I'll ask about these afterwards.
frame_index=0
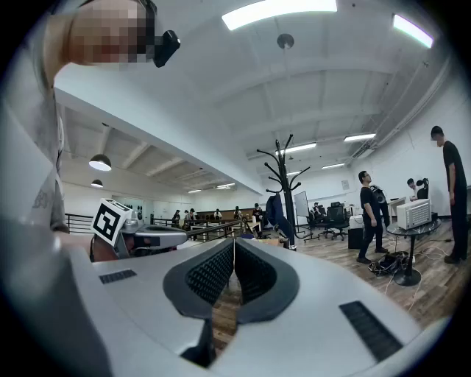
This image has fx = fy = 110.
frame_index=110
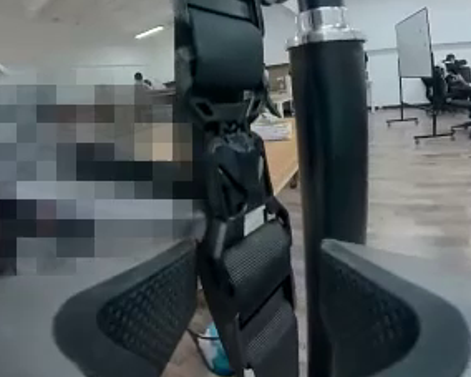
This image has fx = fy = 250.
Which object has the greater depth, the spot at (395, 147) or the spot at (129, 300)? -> The spot at (395, 147)
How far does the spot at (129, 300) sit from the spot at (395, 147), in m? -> 3.47m
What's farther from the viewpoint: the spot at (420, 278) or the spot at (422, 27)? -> The spot at (422, 27)
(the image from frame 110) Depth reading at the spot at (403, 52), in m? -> 2.93m
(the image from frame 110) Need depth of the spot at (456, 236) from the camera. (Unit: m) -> 1.23m
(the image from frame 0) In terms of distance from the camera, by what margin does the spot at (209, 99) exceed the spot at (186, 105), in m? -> 0.50m
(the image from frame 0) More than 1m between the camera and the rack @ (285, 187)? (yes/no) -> No
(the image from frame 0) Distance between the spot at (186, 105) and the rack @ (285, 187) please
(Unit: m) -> 2.22m
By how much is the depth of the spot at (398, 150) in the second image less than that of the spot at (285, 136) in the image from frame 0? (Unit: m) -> 0.79m
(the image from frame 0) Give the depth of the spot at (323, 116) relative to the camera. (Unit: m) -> 2.50m
